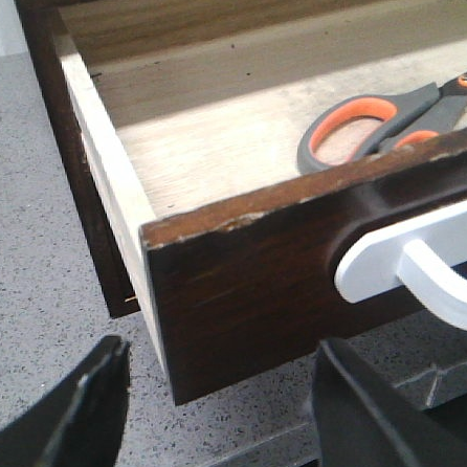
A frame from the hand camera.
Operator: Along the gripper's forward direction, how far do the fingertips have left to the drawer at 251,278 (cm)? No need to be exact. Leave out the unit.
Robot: 3
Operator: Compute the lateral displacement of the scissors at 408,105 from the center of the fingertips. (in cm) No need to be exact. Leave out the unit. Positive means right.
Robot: 11
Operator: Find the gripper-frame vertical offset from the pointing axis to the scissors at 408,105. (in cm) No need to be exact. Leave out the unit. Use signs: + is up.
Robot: 3
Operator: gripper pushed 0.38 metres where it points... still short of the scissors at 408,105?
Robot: no
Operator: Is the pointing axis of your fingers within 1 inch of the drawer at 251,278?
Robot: yes
